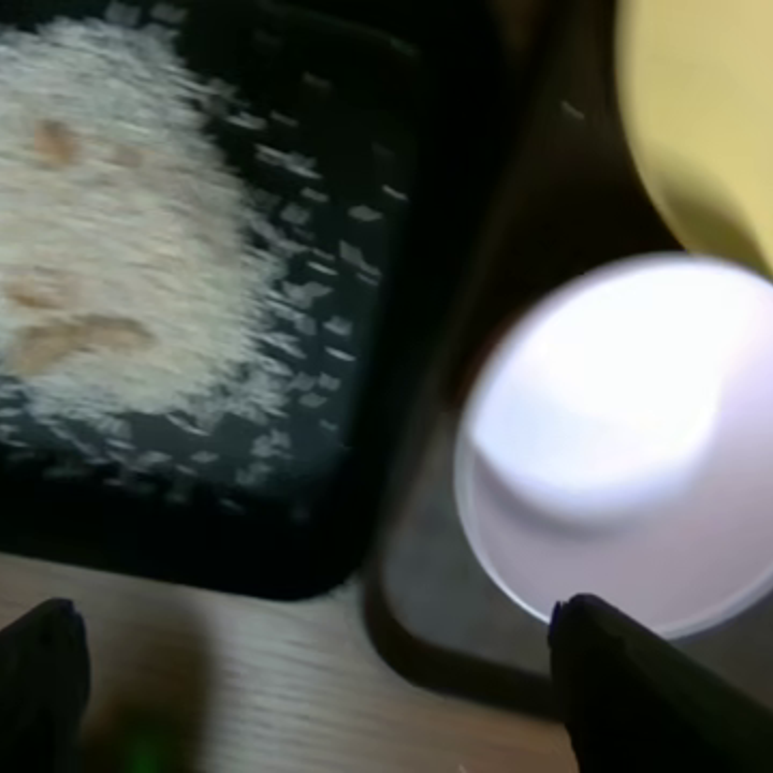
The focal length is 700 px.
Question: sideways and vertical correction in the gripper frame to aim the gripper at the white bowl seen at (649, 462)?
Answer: 12.3 cm to the right / 6.4 cm down.

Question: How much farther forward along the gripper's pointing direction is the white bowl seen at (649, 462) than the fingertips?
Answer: 14.5 cm.

